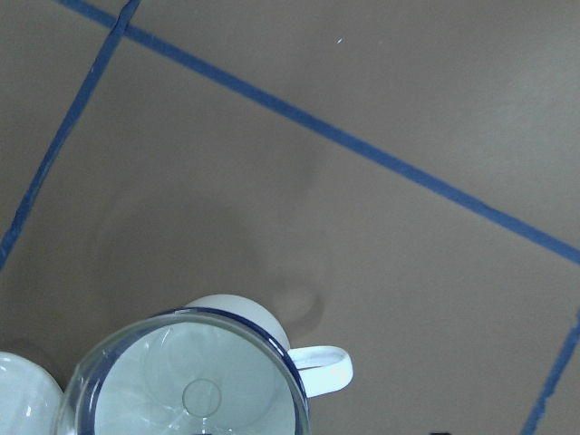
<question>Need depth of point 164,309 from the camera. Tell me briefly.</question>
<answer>Point 164,309 has a depth from the camera of 28.9cm.</answer>
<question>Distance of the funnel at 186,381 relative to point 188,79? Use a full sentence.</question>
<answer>The funnel at 186,381 lies at a distance from point 188,79 of about 19.7cm.</answer>
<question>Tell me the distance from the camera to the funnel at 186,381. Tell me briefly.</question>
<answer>From the lens, the funnel at 186,381 is about 23.6cm away.</answer>
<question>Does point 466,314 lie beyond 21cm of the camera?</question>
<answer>Yes.</answer>
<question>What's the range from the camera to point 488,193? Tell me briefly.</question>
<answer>In camera coordinates, point 488,193 has a depth of 28.7cm.</answer>
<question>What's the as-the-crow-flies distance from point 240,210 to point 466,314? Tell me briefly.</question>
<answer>The distance separating point 240,210 and point 466,314 is roughly 16.9cm.</answer>
